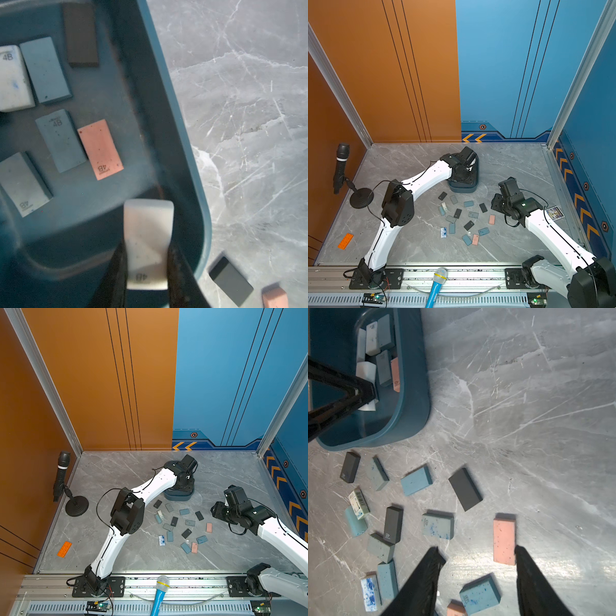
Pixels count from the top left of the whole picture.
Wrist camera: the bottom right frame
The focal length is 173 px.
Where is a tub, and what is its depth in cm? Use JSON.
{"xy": [412, 388], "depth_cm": 19.8}
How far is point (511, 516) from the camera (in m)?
0.201
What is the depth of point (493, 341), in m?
0.217
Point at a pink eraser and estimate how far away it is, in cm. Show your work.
Pixel: (504, 539)
Opposite edges: (493, 539), (516, 539)
Size in pixels = 516 - 493 = 23 px
Physical size ≈ 2.5 cm
Distance = focal length * physical size / size in pixels = 173 * 2.5 / 23 = 18.8 cm
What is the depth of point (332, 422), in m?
0.147
